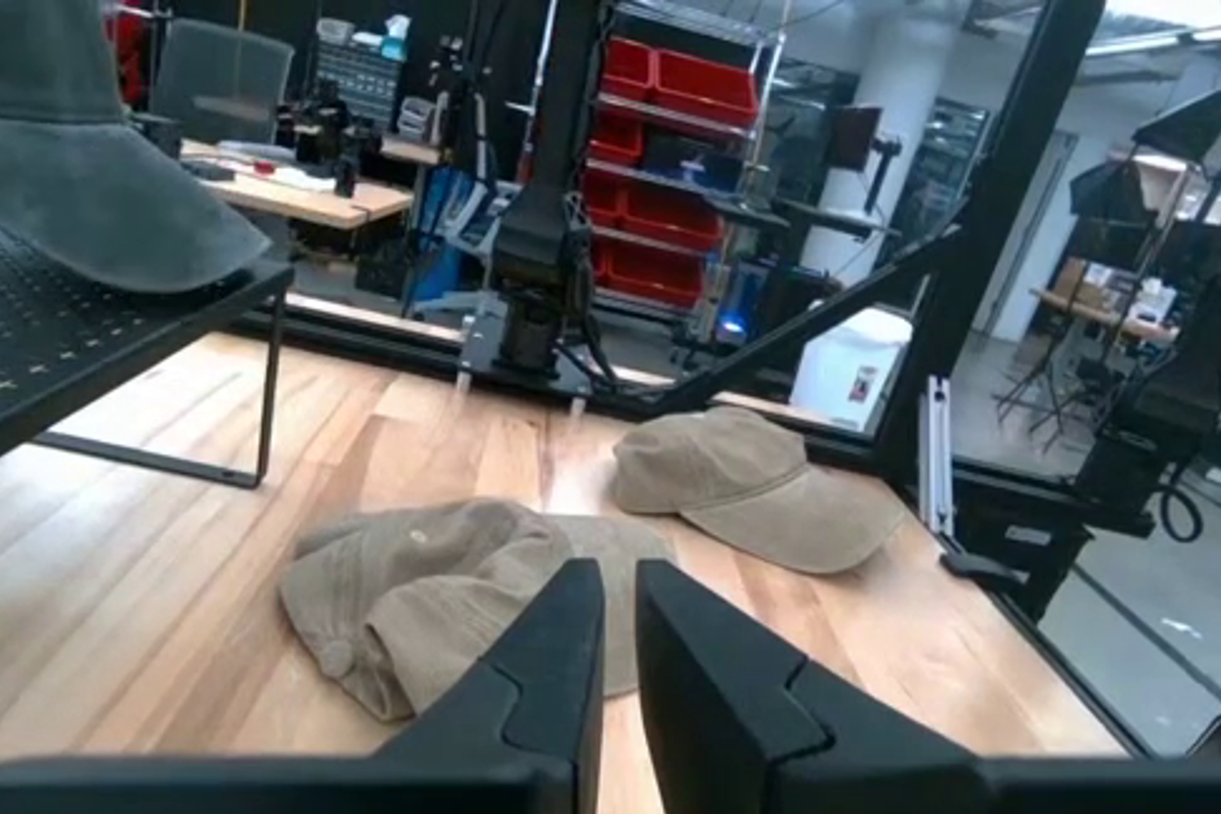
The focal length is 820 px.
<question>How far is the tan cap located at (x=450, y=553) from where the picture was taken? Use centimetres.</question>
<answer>From the lens, the tan cap located at (x=450, y=553) is about 39.2 cm away.</answer>
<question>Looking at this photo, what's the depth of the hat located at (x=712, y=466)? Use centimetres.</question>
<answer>The estimated depth of the hat located at (x=712, y=466) from the camera is 58.3 cm.</answer>
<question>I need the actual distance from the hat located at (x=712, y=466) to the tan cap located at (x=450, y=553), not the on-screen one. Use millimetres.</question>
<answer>Straight-line distance, the hat located at (x=712, y=466) to the tan cap located at (x=450, y=553): 255 mm.</answer>
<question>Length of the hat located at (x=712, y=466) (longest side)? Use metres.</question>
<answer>The longest measurement of the hat located at (x=712, y=466) is around 0.198 m.</answer>
